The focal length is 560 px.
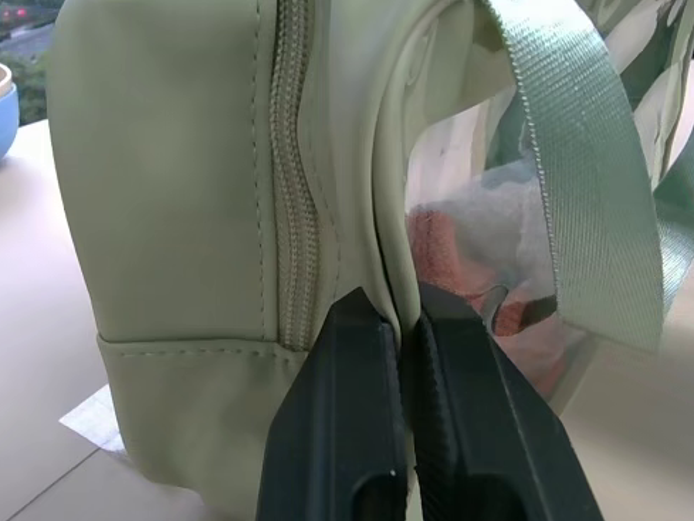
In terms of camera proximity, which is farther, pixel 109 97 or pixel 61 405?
pixel 61 405

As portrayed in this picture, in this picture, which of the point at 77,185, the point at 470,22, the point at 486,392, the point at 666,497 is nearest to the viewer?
the point at 486,392

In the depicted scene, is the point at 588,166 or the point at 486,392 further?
the point at 588,166

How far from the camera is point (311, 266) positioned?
114mm

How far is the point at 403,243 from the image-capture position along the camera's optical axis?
0.269 feet

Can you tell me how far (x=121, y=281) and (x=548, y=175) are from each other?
0.096 meters

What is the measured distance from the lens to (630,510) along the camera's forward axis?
18.4 centimetres

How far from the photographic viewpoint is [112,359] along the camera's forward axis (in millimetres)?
142

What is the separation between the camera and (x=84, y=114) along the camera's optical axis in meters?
0.115

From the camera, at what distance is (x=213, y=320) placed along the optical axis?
130 mm

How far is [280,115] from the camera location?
105mm

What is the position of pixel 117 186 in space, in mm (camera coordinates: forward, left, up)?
(120, 50, 16)

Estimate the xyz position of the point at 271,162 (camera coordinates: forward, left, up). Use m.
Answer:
(0.110, 0.015, 0.019)

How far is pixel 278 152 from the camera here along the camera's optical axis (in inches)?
4.25

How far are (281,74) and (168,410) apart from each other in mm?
92

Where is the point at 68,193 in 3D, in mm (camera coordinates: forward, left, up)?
(124, 63, 15)

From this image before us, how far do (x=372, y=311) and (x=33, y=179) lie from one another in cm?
46.0

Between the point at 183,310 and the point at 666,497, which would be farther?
the point at 666,497

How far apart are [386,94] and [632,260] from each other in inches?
2.24

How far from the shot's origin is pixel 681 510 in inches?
7.23

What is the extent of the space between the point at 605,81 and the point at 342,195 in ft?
0.164

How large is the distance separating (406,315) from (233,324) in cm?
5.9

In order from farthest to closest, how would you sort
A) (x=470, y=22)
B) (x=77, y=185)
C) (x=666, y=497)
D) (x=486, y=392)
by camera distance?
(x=666, y=497) → (x=77, y=185) → (x=470, y=22) → (x=486, y=392)
